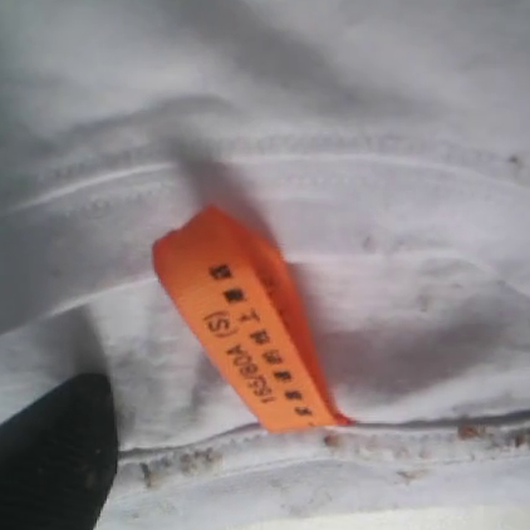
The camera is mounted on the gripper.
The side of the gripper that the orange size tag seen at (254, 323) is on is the left.
